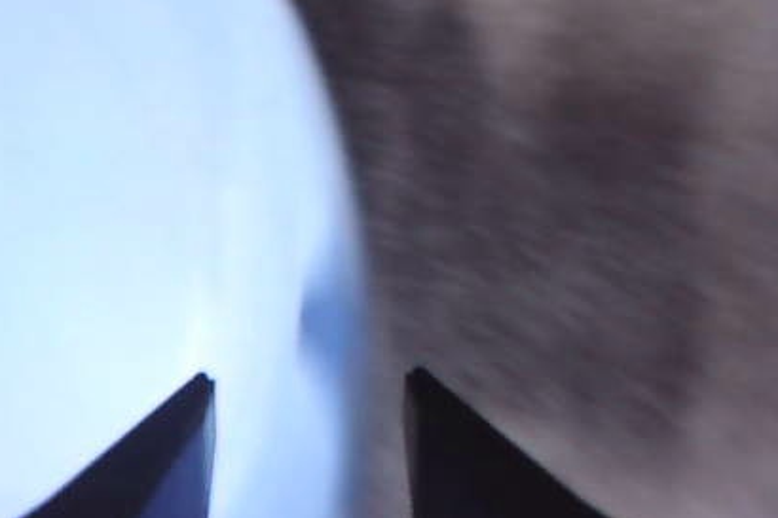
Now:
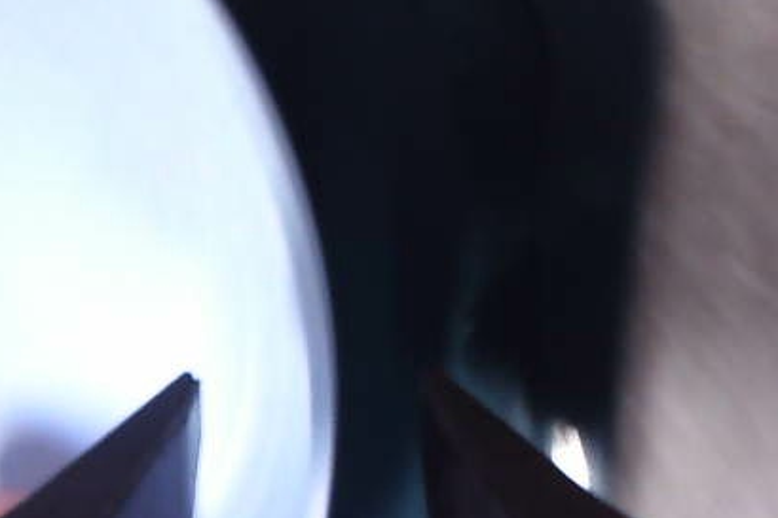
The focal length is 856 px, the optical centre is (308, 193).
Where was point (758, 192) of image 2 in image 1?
out of view
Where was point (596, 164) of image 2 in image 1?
out of view
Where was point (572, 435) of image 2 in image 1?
out of view
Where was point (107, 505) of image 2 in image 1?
on the gripper
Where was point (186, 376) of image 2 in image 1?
on the gripper
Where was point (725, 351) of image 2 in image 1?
out of view
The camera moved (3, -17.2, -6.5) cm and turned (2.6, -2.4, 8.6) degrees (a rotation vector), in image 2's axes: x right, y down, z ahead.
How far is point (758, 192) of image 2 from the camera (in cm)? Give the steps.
Match in image 1: out of view, so can't triangulate
Estimated depth ≈ 11.3 cm
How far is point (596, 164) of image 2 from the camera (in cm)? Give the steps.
Match in image 1: out of view, so can't triangulate
Estimated depth ≈ 11.8 cm
